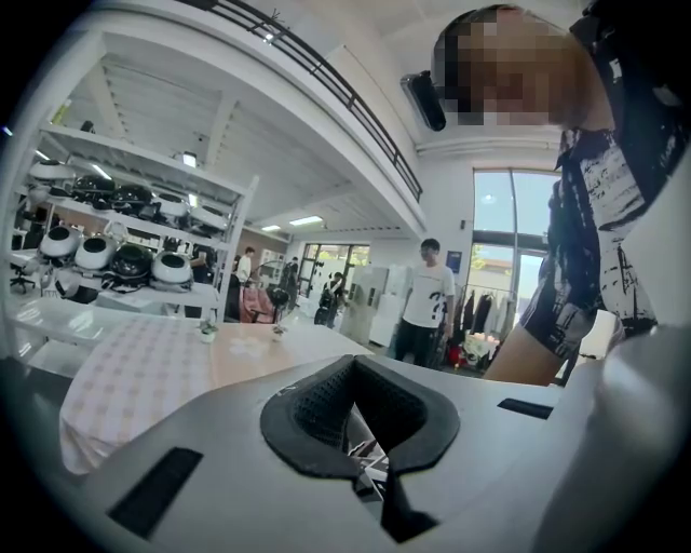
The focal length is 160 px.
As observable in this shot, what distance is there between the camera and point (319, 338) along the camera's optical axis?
0.919m

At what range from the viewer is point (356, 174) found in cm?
183.0

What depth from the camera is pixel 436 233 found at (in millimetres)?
3414

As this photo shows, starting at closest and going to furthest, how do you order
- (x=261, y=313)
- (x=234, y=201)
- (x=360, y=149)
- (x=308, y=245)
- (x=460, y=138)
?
(x=234, y=201) → (x=360, y=149) → (x=261, y=313) → (x=460, y=138) → (x=308, y=245)

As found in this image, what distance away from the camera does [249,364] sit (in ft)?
1.631

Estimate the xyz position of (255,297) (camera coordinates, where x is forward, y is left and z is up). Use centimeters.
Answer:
(283.1, 180.8, -41.1)

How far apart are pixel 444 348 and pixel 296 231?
5498 mm

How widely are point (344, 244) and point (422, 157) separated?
355.0cm

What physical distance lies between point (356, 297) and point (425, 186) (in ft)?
11.125

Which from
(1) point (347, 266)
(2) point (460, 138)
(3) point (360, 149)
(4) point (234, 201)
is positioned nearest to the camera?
(4) point (234, 201)

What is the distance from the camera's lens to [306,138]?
4.378ft

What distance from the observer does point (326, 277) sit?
5.537 m

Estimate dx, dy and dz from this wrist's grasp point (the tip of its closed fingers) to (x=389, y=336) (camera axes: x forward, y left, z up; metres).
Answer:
(3.092, -0.784, -1.194)

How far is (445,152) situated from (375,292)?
404.3 cm

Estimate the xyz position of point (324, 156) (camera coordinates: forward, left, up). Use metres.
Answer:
(1.576, 0.293, 1.341)

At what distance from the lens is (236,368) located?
0.448 meters

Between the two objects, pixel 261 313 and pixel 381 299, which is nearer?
pixel 261 313

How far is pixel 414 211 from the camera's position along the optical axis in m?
2.950

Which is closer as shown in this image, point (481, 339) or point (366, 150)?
point (366, 150)

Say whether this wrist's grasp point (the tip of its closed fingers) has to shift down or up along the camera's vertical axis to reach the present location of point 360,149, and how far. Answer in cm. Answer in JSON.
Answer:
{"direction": "up", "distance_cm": 157.9}

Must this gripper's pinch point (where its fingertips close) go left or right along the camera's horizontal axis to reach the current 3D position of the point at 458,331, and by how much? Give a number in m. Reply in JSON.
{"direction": "right", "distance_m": 2.035}

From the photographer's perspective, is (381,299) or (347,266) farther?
(347,266)

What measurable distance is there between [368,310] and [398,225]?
1970mm

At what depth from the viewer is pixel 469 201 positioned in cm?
306.8

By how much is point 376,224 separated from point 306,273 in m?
3.135

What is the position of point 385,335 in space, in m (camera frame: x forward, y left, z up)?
(3.250, -0.733, -1.239)

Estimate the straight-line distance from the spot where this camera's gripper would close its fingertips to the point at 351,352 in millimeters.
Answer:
801
